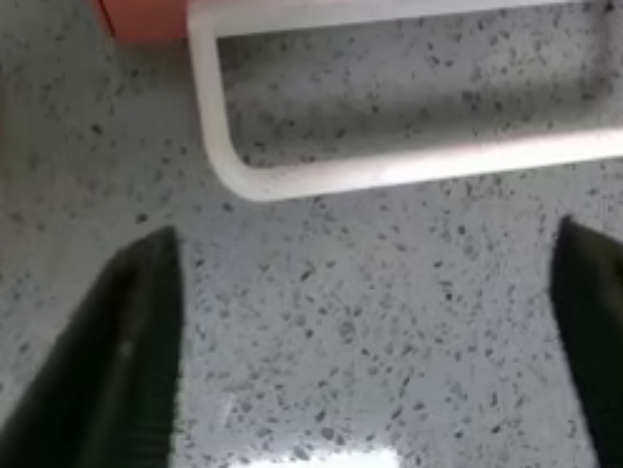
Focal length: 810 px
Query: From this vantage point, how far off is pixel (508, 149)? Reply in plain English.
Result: Pixel (508, 149) lies at roughly 23.6 cm from the camera.
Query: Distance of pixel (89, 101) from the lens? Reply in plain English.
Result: The z-distance from the camera to pixel (89, 101) is 26.0 cm.
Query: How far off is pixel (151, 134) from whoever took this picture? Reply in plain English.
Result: In this image, the depth of pixel (151, 134) is roughly 26.3 cm.
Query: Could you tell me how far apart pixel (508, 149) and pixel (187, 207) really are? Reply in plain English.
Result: Pixel (508, 149) and pixel (187, 207) are 10.2 cm apart.
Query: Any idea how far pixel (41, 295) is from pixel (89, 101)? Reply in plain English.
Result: A straight line from pixel (41, 295) to pixel (89, 101) would be 6.4 cm long.
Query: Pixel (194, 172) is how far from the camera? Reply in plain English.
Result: The camera is separated from pixel (194, 172) by 26.6 cm.
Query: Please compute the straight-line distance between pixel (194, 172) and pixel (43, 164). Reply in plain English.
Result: The 3D distance between pixel (194, 172) and pixel (43, 164) comes to 4.8 cm.
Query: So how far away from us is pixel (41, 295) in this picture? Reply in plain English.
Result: Measured from the camera, pixel (41, 295) is 25.8 cm away.
